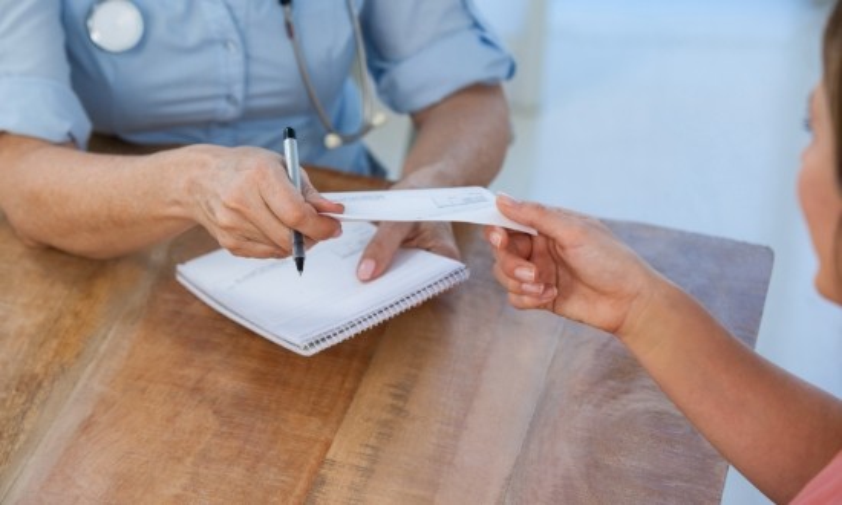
Q1. What's the grasp width for the notebook spiral binding near (388,311)?
A1. Roughly 0.01 m.

Q2. what depth is the notebook spiral binding near (388,311) at
A2. Roughly 1.57 m from the viewpoint.

Q3. how long is the thing, the white paper slip near (424,205)
A3. 0.18 m.

Q4. Give me the range from the camera to the white paper slip near (424,205).
A4. Roughly 1.51 m.

Q5. How long does the blank notebook page near (317,289) measure from end to end?
A5. 0.24 m or so.

